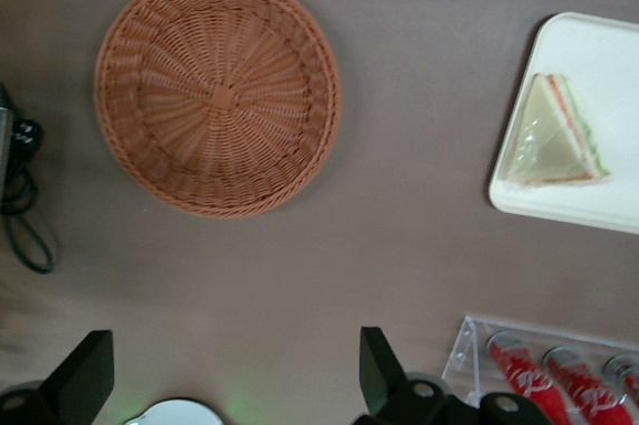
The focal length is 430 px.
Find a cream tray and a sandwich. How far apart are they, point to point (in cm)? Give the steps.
Cream tray: pixel (604, 49), depth ≈ 54.1 cm
Sandwich: pixel (562, 133), depth ≈ 50.4 cm
Difference across the image ≈ 13.3 cm
Depth difference = 54.1 - 50.4 = 3.7 cm
Straight-line distance = sqrt(difference across the image^2 + depth difference^2) = sqrt(13.3^2 + 3.7^2) = 13.8 cm
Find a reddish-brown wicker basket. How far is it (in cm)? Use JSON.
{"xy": [216, 91], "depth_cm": 54.6}
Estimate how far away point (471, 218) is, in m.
0.609
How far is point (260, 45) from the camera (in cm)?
52.8
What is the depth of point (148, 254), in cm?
62.7
